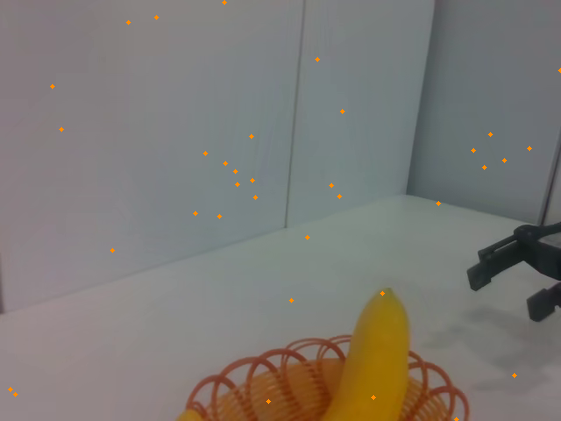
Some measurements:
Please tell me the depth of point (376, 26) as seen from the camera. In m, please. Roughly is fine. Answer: 0.78 m
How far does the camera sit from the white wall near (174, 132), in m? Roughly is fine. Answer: 0.55 m
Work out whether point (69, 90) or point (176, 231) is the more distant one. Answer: point (176, 231)
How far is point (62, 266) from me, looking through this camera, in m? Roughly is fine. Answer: 0.50 m
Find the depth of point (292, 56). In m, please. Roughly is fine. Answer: 0.66 m
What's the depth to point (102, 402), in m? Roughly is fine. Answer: 0.37 m
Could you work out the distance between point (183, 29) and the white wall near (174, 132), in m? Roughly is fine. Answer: 0.10 m
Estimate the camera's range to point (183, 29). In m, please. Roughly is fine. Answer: 0.53 m
